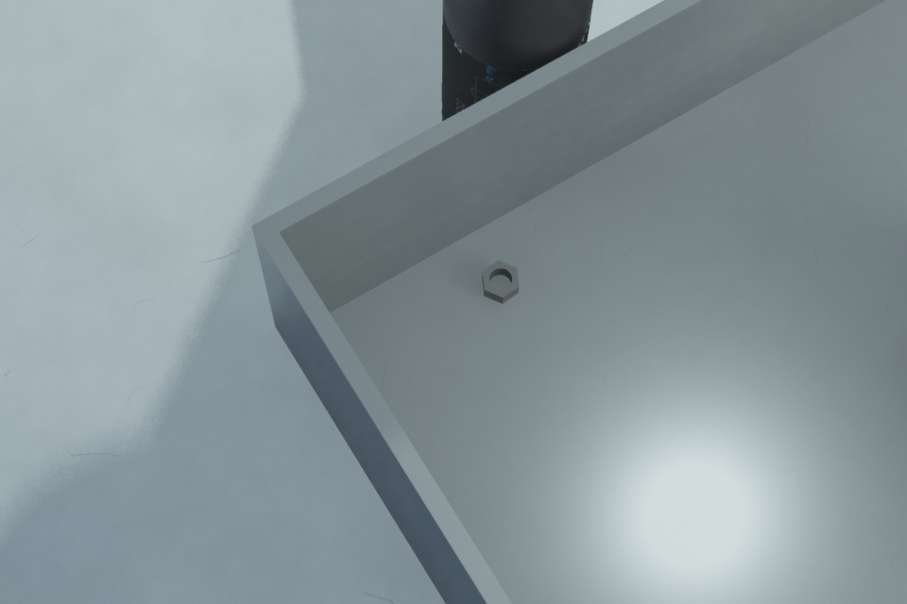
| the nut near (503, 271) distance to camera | 866 mm |
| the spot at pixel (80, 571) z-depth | 823 mm |
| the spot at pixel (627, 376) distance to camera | 854 mm |
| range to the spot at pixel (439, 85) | 909 mm |
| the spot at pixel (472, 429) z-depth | 844 mm |
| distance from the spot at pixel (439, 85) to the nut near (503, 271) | 105 mm |
